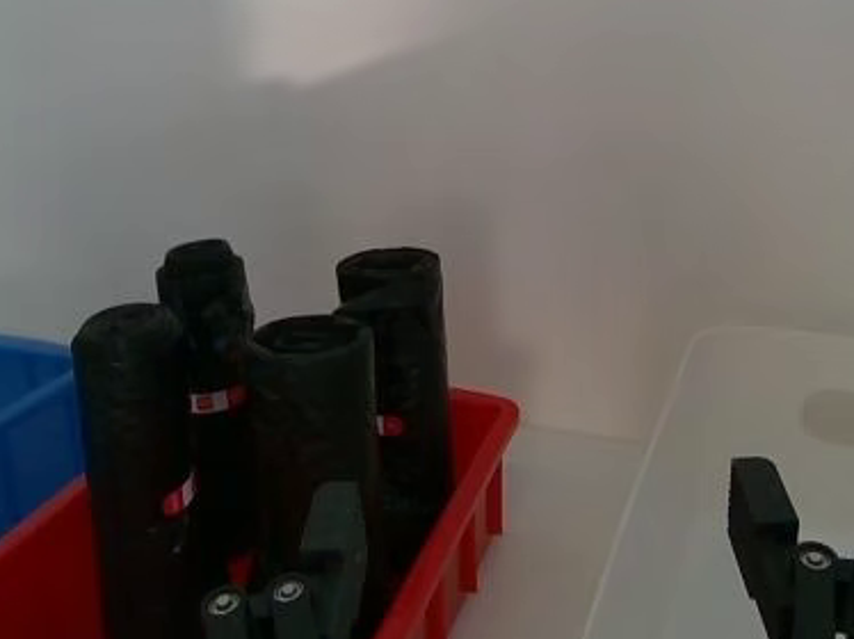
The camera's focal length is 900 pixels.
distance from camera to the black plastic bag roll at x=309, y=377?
0.322 meters
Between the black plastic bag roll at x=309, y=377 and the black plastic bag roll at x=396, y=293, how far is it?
0.078 meters
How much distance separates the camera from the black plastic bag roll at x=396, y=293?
0.393 meters
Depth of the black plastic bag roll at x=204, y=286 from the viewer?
0.413 meters
